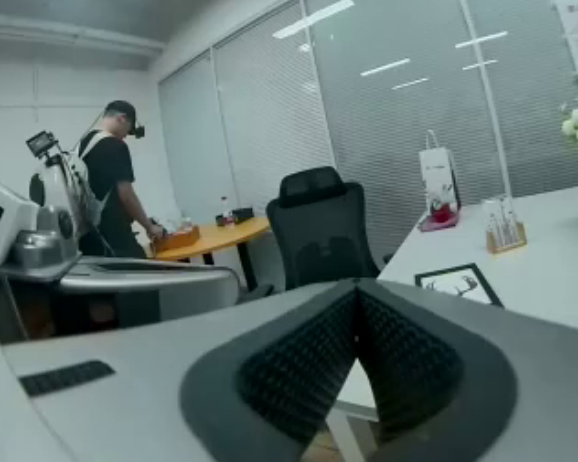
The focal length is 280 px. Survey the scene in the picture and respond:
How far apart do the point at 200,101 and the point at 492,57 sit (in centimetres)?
268.6

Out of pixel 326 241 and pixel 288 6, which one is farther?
pixel 288 6

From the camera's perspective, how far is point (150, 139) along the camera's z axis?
10.556 ft

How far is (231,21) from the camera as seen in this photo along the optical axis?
7.003 feet

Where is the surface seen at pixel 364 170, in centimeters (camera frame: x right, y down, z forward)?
(51.0, -40.0, 179.4)

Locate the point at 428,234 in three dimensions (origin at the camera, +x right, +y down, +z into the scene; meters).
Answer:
(0.483, 0.032, 0.898)

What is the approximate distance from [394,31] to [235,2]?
1.664 m

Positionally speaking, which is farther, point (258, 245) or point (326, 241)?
point (258, 245)

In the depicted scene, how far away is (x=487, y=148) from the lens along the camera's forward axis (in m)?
1.254

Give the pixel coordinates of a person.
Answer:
[108, 183]

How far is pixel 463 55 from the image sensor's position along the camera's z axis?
1.136 meters

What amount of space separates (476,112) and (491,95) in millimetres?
130

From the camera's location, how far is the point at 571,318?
0.303 metres

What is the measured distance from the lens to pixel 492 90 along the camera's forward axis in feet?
3.644

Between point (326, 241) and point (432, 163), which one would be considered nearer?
point (432, 163)

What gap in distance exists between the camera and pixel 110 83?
2.842 metres

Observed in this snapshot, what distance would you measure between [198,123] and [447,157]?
258.8cm

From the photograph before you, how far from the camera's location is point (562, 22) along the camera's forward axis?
70.9 cm
